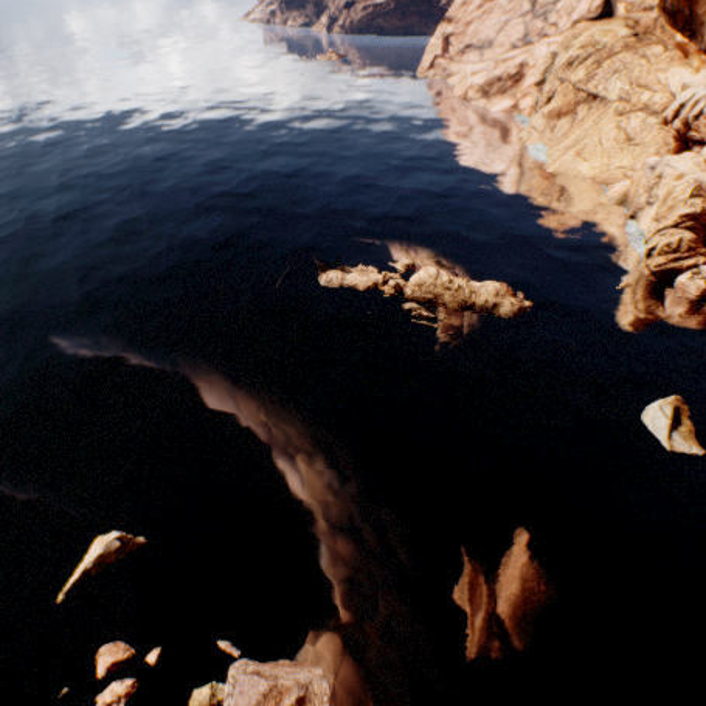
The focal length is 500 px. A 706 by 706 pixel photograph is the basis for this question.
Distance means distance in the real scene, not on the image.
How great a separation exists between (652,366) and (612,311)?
665 centimetres

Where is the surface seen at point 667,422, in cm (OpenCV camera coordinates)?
(1901, 396, 3344)

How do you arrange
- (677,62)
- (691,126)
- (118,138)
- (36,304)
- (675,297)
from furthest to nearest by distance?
(118,138), (677,62), (691,126), (675,297), (36,304)

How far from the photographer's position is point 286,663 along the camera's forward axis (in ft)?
71.2

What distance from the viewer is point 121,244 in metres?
47.8

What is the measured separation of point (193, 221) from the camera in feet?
171

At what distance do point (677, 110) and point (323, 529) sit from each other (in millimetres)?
59629

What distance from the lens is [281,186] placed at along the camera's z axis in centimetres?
6011

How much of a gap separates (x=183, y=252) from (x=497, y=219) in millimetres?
34017

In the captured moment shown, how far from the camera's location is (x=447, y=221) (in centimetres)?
5472

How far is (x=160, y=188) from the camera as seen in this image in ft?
192

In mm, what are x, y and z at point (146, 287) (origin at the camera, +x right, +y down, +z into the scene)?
(-18512, -5902, 42311)

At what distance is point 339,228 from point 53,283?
2857cm

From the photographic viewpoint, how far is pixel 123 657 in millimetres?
21644

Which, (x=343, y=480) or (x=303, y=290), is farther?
(x=303, y=290)

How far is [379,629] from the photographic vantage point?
24.0m

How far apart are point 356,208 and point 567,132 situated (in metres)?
36.6

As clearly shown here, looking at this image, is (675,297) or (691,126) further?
(691,126)

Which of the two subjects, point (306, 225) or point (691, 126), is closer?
point (306, 225)

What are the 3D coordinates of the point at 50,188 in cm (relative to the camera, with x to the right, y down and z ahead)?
(-3842, -2088, 5728)

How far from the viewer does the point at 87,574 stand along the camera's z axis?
24.2 metres

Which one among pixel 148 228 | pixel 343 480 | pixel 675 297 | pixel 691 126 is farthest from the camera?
pixel 691 126

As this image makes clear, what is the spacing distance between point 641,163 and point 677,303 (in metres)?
26.9
